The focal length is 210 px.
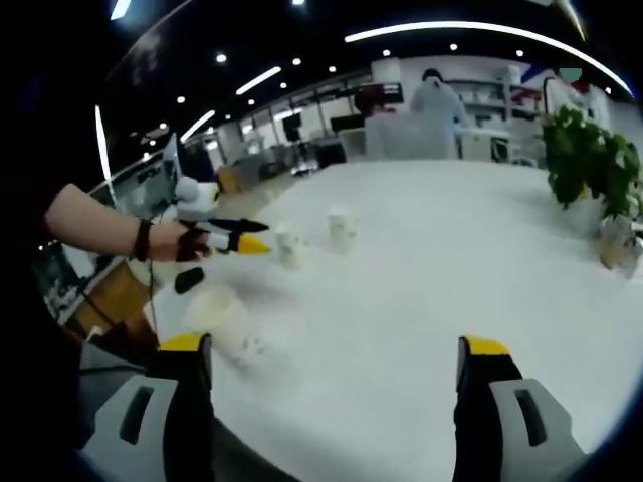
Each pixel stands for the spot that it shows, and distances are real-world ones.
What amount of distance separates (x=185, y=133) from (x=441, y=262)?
6419 millimetres

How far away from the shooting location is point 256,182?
502.6cm

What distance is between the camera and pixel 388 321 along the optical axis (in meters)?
0.267

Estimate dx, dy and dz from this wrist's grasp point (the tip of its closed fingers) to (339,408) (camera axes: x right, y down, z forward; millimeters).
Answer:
(-4, 121, 52)

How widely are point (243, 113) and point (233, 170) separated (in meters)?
1.676

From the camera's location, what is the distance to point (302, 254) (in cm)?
41.3

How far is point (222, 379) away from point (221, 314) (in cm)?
10.4

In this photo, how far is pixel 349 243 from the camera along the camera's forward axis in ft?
1.357

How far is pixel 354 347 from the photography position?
24.5cm

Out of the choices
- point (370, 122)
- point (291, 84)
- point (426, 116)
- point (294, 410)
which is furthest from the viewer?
point (291, 84)

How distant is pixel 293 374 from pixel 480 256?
1.164ft

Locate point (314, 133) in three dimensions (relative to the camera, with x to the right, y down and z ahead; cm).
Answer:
(-43.1, -282.7, 488.5)

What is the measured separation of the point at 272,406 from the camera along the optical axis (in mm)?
190

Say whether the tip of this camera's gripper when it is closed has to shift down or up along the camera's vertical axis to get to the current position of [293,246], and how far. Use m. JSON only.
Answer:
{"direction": "up", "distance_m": 0.052}

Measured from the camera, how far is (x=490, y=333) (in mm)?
197

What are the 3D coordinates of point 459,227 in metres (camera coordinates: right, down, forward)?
(0.279, -0.037, 0.408)

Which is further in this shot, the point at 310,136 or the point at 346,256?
the point at 310,136

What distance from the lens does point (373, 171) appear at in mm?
940

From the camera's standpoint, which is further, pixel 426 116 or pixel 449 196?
pixel 426 116

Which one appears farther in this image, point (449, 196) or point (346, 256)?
point (449, 196)

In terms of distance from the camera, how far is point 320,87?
4.263 m

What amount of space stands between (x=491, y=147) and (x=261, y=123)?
5230mm

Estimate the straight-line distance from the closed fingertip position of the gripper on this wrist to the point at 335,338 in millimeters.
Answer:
153

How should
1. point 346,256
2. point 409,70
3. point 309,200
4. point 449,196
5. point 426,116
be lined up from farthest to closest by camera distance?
point 409,70
point 426,116
point 309,200
point 449,196
point 346,256

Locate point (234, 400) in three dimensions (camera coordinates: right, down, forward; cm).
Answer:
(-12.5, 20.0, 19.9)

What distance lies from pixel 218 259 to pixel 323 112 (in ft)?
17.181

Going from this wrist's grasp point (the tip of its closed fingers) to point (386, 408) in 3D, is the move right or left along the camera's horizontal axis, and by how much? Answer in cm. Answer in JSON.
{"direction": "right", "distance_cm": 4.5}
